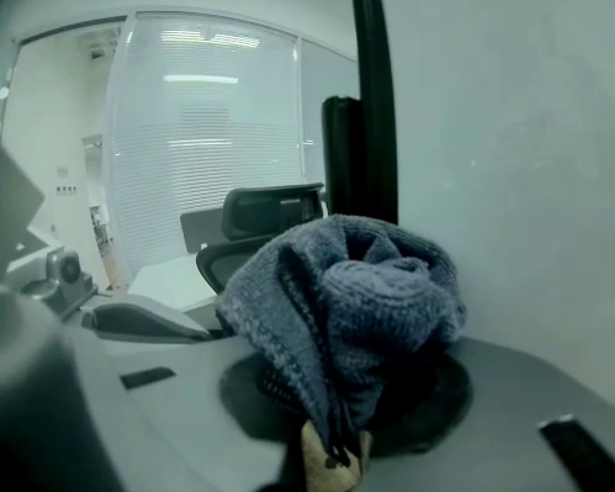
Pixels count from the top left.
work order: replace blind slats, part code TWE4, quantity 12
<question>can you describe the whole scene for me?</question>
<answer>a bunched blue-grey knitted fabric is up close in the middle, in front of a grey and black surface. behind it there's a black office chair and a glass partition with blinds, with a doorway off to the left. the whole view has a cool greenish tint and looks like an office.</answer>
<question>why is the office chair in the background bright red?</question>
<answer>it isn't red, the office chair is black.</answer>
<question>Compute the norm of the vector from the spot at (x=254, y=69) to the bunched blue-grey knitted cloth at (x=348, y=299). (in millimetres) Roughly is fine. Spell it out.</question>
<answer>one thousand six hundred seventy millimetres</answer>
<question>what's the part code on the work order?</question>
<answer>it's TWE4</answer>
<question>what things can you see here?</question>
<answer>a bunched-up knitted cloth, a black office chair, a glass partition with blinds, and some grey and black equipment.</answer>
